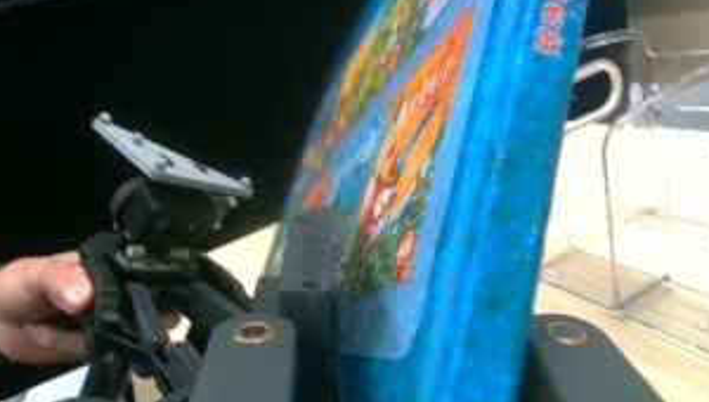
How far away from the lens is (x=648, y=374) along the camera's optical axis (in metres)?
0.277

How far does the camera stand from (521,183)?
0.068 metres

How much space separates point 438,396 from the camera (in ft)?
0.200

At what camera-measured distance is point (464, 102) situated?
8.0 centimetres

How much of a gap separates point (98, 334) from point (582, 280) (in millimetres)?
308

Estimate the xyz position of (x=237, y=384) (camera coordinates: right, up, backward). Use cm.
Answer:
(-1.4, -2.2, -5.9)

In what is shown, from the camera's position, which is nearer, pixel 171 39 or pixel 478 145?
pixel 478 145

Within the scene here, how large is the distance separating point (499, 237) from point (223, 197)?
0.822 ft

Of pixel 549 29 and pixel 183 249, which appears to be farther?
pixel 183 249

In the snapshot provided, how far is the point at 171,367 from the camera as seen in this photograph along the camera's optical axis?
0.685 ft

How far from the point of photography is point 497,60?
7.5 cm

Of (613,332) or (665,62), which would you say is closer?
(613,332)

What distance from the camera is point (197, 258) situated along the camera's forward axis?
0.294 m

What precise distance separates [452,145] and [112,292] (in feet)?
0.662

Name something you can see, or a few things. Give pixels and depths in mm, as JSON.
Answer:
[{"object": "book", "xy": [445, 169], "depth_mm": 78}, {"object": "organiser", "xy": [705, 228], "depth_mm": 382}]

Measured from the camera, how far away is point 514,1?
7.8cm

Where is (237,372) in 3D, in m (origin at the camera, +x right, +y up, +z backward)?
(-0.014, -0.021, -0.062)

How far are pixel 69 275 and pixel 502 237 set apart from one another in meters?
0.233
